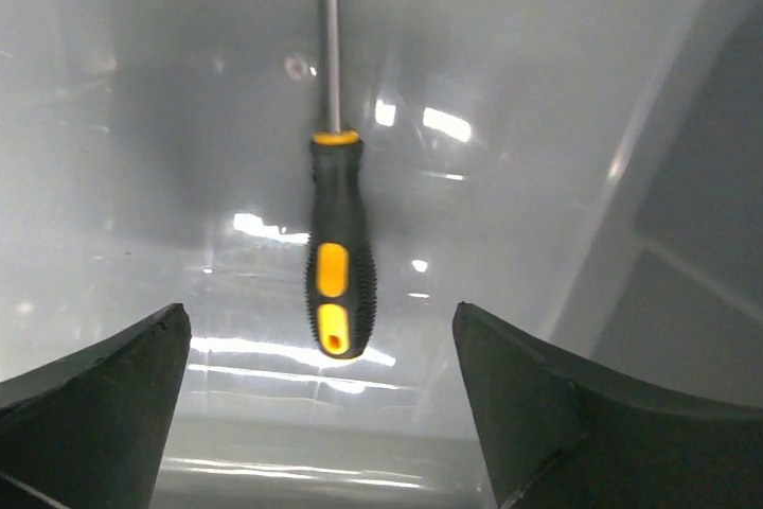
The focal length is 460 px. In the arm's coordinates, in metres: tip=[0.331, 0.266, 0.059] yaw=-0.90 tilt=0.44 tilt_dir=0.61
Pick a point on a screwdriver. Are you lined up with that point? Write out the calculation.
Screwdriver: at (340, 278)
Going straight down, the gripper lands at: (322, 282)
Error right in the image ≈ 0.007 m
Error up in the image ≈ 0.001 m
Image right, in the arm's axes = (cos(yaw), sin(yaw)) = (cos(-0.90), sin(-0.90)) = (0.622, -0.783)
Image up, in the arm's axes = (-sin(yaw), cos(yaw)) = (0.783, 0.622)
Move = error right * image right + error up * image up = 0.007 * (0.622, -0.783) + 0.001 * (0.783, 0.622) = (0.005, -0.005) m
Goal = tip + move = (0.331, 0.266) + (0.005, -0.005) = (0.336, 0.261) m
Length of the move = sqrt(0.005^2 + (-0.005)^2) = 0.007 m
Lined up (within 0.02 m)? 0.007 < 0.02, so yes
